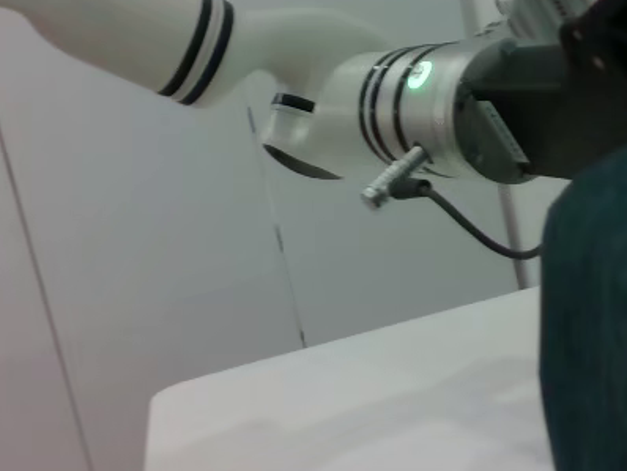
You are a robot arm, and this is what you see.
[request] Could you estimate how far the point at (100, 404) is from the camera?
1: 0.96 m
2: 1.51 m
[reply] 2: 1.51 m
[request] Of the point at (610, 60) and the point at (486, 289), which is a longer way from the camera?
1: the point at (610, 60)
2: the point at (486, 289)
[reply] 2: the point at (486, 289)
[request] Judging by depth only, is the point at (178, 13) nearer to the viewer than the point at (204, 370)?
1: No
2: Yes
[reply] 2: Yes
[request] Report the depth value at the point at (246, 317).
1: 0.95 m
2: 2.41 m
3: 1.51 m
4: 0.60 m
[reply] 3: 1.51 m
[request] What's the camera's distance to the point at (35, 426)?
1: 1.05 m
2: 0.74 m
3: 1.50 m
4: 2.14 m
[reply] 3: 1.50 m
